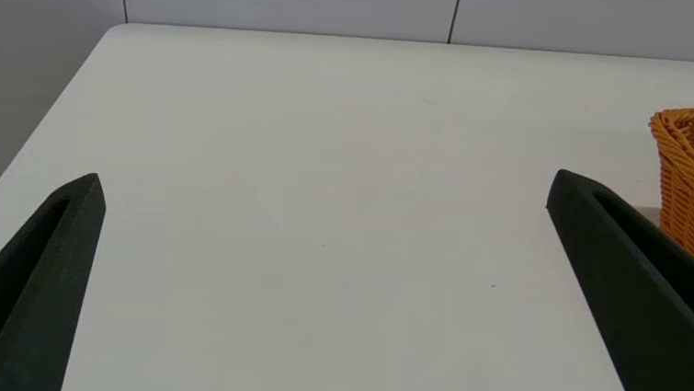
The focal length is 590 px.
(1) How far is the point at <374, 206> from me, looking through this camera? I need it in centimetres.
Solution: roughly 42.9 cm
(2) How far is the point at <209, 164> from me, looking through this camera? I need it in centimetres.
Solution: roughly 44.5 cm
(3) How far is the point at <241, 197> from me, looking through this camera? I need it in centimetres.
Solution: roughly 41.7 cm
